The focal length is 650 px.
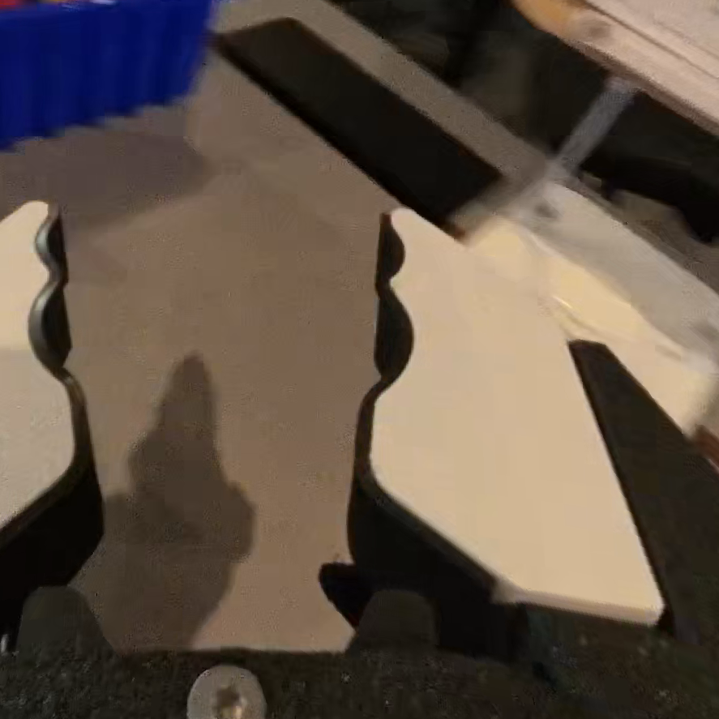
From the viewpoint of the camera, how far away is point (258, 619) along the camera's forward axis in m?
0.30

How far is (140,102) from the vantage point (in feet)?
1.41

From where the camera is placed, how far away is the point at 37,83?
0.34 meters

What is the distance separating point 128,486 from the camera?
29.8cm

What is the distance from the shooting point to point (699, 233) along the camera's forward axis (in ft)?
4.54

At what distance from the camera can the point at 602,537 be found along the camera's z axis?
0.244 ft

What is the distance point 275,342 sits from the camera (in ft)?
1.23

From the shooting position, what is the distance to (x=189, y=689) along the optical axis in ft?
0.17
